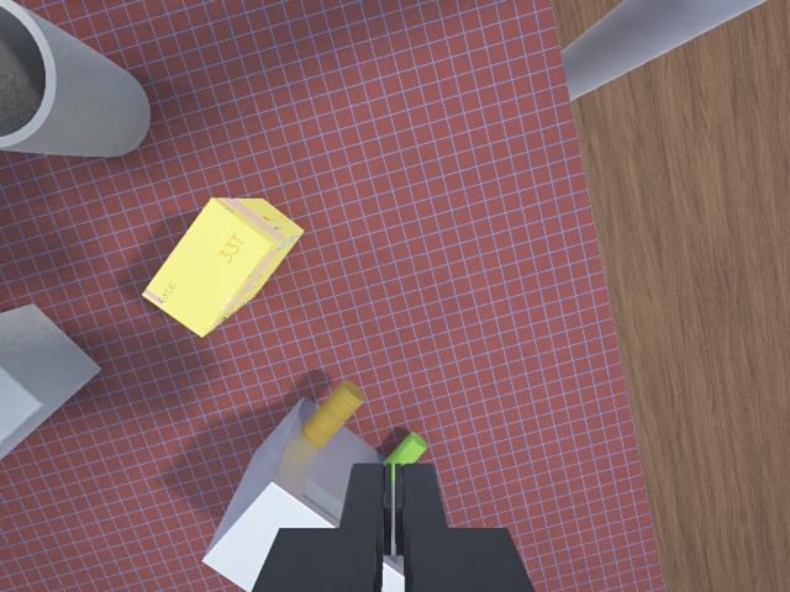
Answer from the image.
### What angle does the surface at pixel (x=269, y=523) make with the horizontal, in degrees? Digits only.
0

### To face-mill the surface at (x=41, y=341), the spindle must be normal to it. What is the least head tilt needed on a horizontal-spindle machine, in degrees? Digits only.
0

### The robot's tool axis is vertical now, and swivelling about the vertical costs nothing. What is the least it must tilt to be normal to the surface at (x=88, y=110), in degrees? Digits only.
88

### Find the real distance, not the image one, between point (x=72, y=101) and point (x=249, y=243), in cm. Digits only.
10.4

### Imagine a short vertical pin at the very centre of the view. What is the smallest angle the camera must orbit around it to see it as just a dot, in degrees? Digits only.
11

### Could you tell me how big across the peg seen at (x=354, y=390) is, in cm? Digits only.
1.8

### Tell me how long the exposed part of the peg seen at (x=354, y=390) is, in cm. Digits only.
4.0

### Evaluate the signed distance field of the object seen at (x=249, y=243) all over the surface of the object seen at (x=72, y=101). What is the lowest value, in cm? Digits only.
7.6

